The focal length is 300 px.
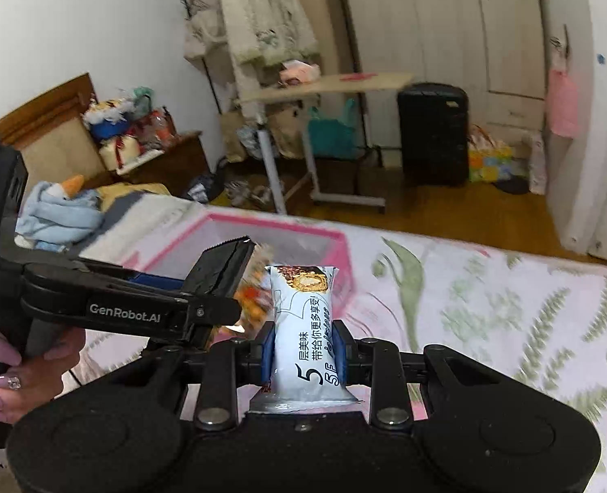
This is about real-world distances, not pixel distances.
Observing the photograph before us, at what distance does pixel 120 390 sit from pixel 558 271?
58.6 centimetres

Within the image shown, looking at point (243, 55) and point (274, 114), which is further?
point (274, 114)

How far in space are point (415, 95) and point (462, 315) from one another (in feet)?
4.065

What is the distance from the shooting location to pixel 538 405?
1.88 inches

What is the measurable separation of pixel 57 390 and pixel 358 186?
4.906 feet

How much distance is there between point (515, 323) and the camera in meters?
0.337

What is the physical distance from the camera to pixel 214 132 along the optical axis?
188.4cm

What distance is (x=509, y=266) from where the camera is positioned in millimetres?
432

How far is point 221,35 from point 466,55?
1.334m

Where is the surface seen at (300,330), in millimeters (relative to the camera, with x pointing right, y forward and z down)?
(-1, 128, 36)

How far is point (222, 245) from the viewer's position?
261 mm

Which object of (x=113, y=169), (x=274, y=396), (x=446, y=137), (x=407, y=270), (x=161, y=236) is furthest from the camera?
(x=446, y=137)

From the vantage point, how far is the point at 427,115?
1.294 m

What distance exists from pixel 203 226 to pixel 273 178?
2.210 ft

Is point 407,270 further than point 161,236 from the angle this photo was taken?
No

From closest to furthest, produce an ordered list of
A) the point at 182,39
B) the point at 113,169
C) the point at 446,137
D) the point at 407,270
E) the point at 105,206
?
the point at 407,270, the point at 105,206, the point at 113,169, the point at 446,137, the point at 182,39

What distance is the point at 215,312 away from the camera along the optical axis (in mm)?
176

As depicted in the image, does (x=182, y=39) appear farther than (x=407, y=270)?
Yes

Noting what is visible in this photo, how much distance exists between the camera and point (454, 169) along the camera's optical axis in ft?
4.669

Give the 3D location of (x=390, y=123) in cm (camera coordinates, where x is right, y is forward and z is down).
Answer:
(48.7, 157.3, -69.9)

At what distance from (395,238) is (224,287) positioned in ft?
1.399

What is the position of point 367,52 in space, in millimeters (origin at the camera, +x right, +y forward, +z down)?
(340, 1369, -1048)

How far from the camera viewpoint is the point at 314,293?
14.4cm
